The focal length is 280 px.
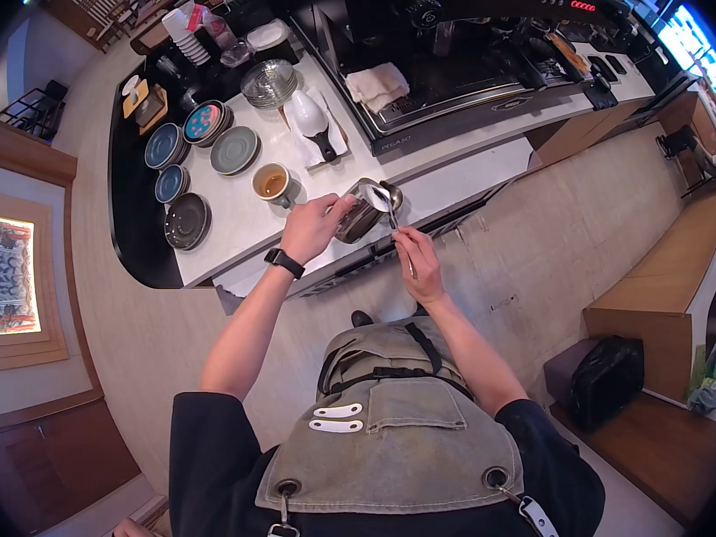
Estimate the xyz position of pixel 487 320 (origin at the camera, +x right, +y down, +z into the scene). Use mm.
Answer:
(714, 282, 1375)

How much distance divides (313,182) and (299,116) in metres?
0.167

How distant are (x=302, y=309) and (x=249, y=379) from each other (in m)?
1.159

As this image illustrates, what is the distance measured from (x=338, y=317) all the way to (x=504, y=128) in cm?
117.8

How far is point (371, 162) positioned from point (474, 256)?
1034mm

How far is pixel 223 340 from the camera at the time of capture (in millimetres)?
338

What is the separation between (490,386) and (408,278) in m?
0.239

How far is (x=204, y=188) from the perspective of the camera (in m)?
0.628

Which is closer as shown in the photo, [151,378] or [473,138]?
[473,138]

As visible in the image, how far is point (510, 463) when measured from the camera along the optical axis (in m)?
0.179

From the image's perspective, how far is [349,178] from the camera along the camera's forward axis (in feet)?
1.945

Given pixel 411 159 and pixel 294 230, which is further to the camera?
pixel 411 159

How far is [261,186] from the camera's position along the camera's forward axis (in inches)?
23.11

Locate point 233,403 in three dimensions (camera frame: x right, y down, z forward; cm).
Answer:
(-17.1, 18.8, 32.1)

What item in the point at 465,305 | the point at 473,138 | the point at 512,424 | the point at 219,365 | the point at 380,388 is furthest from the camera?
the point at 465,305

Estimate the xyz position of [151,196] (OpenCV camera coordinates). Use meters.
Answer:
(-0.575, -0.202, 0.590)

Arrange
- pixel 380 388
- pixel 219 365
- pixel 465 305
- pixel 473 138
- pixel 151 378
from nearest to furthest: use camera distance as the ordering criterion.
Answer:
1. pixel 219 365
2. pixel 380 388
3. pixel 473 138
4. pixel 465 305
5. pixel 151 378

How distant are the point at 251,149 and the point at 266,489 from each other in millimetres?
681

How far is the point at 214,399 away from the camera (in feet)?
1.012

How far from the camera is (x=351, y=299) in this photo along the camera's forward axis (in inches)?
57.35

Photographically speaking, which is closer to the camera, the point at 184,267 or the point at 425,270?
the point at 425,270

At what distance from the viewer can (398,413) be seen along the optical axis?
0.292 meters

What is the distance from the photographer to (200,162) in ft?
2.050
